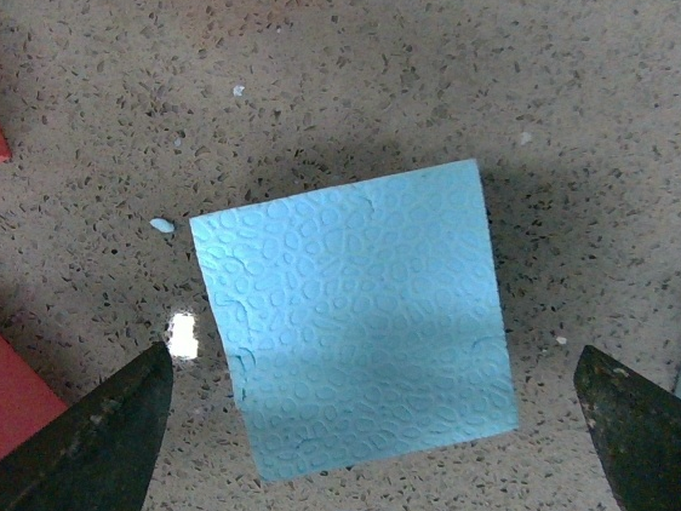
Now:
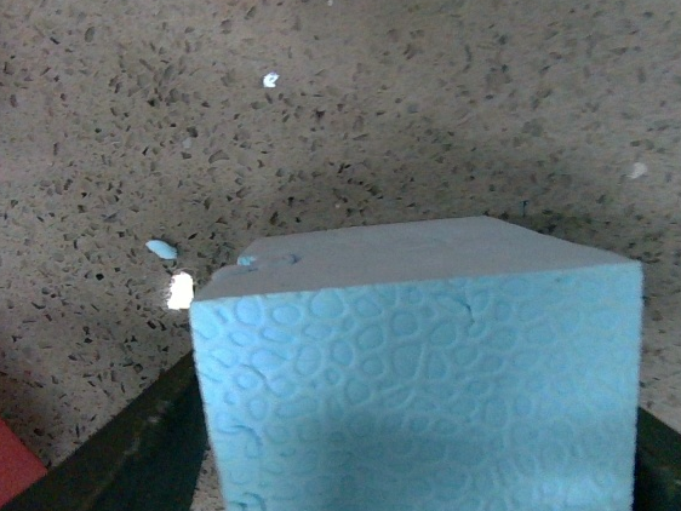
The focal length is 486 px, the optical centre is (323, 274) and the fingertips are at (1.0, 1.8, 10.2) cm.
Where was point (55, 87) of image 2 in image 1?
[75, 107]
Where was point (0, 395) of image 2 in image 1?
[37, 355]
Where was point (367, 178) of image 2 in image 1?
[317, 159]
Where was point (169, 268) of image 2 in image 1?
[168, 240]
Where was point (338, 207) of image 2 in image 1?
[297, 183]
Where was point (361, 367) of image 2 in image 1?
[305, 249]
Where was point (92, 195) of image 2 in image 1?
[106, 187]
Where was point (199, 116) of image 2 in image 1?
[186, 121]
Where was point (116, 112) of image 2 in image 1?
[123, 122]
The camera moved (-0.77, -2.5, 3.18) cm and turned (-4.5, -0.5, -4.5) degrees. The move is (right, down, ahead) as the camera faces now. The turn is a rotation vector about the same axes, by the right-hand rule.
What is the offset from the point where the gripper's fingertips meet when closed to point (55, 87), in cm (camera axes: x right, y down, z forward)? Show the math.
Same point in image 1: (75, 107)
Lens distortion: small
With the camera's turn undone = (75, 107) rotated by (4.5, 0.5, 4.5) degrees = (88, 44)
Disparity in y = 44 - 87 = -43 px
Pixels from centre = 44 - 274 = -230 px
Depth = (focal length · move down - pixels from centre · move ahead) / disparity = (486 · (-2.5) - (-230) · 3.18) / (-43) = (-1215 - (-731.4)) / (-43) = -483.6 / (-43) = 11.2 cm
Right of the camera ≈ -6.3 cm
Down from the camera ≈ -4.4 cm
From the fingertips = (right, down, depth) - fingertips = (-6.3, -4.4, 11.2) - (1.0, 1.8, 10.2) = (-7.3, -6.2, 1.0) cm
Between the fingers? no
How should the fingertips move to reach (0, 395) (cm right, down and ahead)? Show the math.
Same point in image 1: (37, 355)
Lens distortion: small
With the camera's turn undone = (37, 355) rotated by (4.5, 0.5, 4.5) degrees = (41, 294)
Disparity in y = 294 - 395 = -101 px
Pixels from centre = 294 - 274 = 20 px
Depth = (focal length · move down - pixels from centre · move ahead) / disparity = (486 · (-2.5) - 20 · 3.18) / (-101) = (-1215 - 63.6) / (-101) = -1278.6 / (-101) = 12.7 cm
Right of the camera ≈ -8.6 cm
Down from the camera ≈ 3.2 cm
From the fingertips = (right, down, depth) - fingertips = (-8.6, 3.2, 12.7) - (1.0, 1.8, 10.2) = (-9.6, 1.4, 2.5) cm
Between the fingers? no
